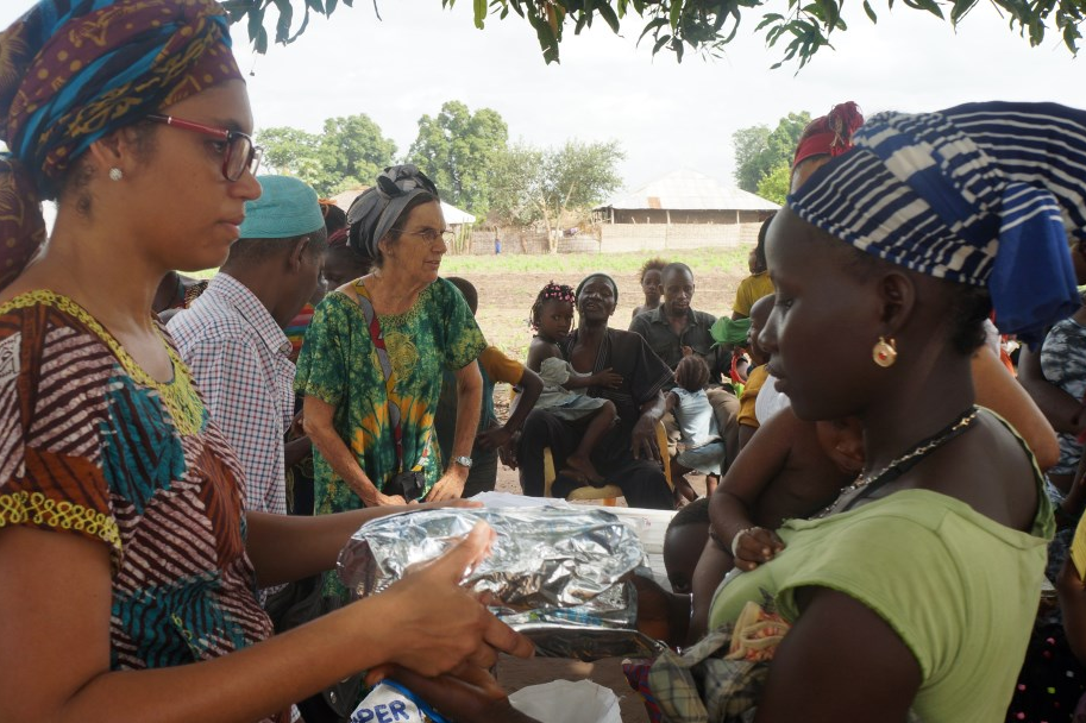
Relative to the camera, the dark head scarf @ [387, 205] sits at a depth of 2.5 m.
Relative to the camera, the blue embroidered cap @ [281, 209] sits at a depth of 2.1 m.
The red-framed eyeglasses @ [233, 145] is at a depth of 1.2 m.
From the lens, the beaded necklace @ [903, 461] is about 1.2 m away.
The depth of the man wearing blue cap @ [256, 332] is 1.9 m.
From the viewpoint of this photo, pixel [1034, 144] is 1.1 m away.
